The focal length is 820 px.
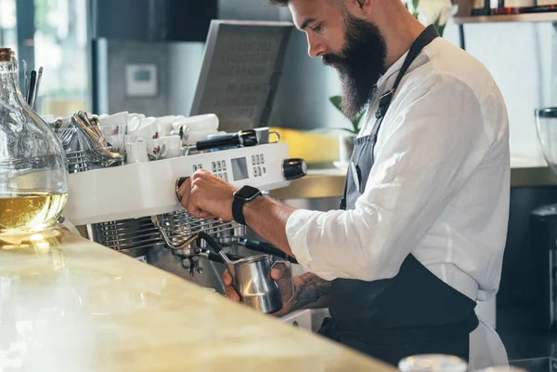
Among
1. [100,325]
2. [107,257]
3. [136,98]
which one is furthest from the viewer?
[136,98]

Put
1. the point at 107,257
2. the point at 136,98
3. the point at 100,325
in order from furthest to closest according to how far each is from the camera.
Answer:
1. the point at 136,98
2. the point at 107,257
3. the point at 100,325

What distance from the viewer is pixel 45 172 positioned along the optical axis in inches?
56.1

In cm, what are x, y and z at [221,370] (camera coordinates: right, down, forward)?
(-4, 14, 63)

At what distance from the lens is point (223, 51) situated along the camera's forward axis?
3.00 metres

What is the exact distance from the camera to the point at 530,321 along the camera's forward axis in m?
2.98

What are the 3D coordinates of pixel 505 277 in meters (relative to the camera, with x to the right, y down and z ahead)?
(0.86, 0.35, 3.12)

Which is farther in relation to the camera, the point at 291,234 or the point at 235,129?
the point at 235,129

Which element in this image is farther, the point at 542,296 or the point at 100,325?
the point at 542,296

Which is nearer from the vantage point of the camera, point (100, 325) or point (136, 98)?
point (100, 325)

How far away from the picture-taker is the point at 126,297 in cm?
93

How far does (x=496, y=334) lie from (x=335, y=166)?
1.76m

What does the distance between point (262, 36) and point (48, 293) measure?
227cm

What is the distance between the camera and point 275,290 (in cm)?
177

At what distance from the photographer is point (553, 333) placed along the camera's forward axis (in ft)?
9.38

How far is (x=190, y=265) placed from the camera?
6.00 feet

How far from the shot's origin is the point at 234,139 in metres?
1.88

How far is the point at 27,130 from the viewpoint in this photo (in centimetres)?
144

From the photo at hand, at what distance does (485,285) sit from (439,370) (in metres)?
1.25

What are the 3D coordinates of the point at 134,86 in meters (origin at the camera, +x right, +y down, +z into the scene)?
(-0.72, -0.49, 4.09)

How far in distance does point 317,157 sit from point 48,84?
149cm

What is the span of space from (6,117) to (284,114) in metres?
2.48

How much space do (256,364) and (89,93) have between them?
12.2 feet
